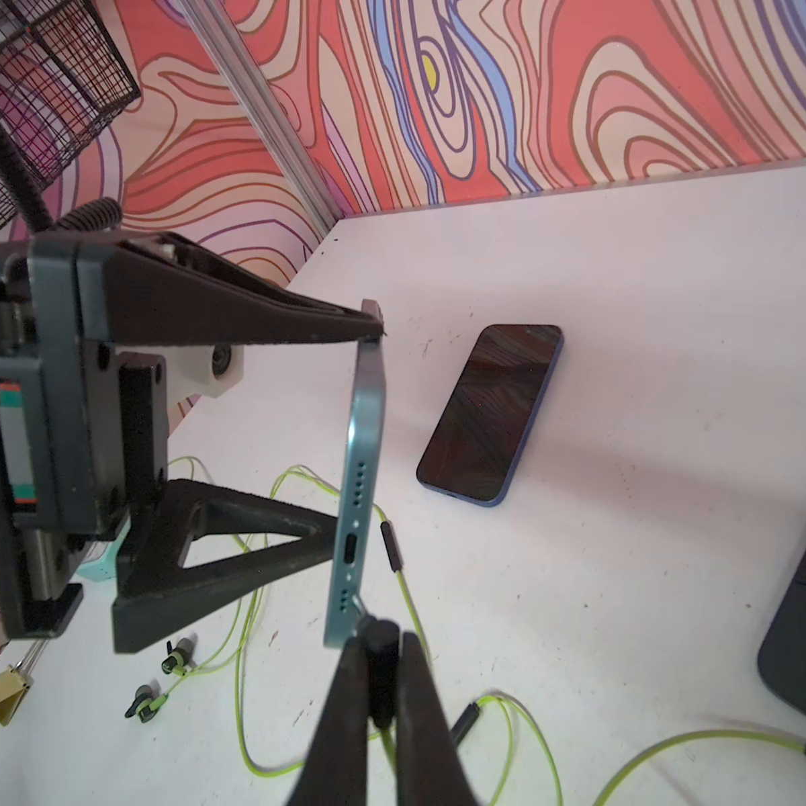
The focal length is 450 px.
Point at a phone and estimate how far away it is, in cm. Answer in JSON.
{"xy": [483, 429], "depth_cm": 33.9}
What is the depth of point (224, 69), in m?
0.621
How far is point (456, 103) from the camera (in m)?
0.508
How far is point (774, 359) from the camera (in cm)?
27.2
